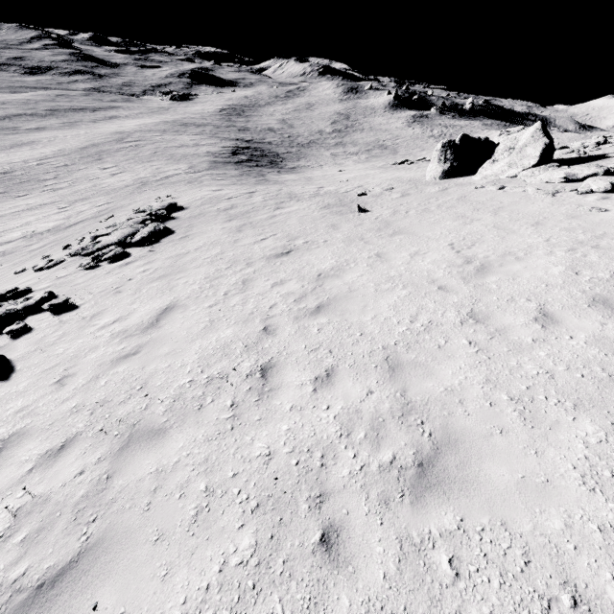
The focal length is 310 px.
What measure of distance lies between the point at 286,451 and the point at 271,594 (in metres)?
1.43

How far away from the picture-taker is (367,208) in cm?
1531

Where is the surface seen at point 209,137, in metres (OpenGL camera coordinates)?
(-16.32, 28.37, -51.44)

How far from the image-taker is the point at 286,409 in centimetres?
465

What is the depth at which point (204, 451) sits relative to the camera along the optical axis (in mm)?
4180

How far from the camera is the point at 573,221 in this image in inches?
374

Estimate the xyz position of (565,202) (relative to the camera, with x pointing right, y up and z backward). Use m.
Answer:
(9.38, 3.77, -11.13)

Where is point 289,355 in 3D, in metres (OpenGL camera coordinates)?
(-0.33, -0.91, -5.79)

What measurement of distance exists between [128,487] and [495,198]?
15.9 m

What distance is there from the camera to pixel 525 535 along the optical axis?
292 centimetres

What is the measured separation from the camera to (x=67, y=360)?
6801 mm

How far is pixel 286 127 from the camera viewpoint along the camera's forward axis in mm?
75812

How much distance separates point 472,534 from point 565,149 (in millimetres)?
28401

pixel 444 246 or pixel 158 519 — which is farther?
pixel 444 246

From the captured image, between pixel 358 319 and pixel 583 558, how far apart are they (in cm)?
453

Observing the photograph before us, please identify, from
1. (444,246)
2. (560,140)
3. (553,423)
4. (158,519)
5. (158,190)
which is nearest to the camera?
(158,519)

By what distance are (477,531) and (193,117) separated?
307 feet

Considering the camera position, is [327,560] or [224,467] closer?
[327,560]

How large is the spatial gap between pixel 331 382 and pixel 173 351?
3441 millimetres

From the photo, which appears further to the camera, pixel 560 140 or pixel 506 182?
pixel 560 140

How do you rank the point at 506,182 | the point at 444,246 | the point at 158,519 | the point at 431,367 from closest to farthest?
the point at 158,519, the point at 431,367, the point at 444,246, the point at 506,182

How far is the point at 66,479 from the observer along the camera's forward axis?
415 cm

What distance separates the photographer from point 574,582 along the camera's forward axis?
8.51ft
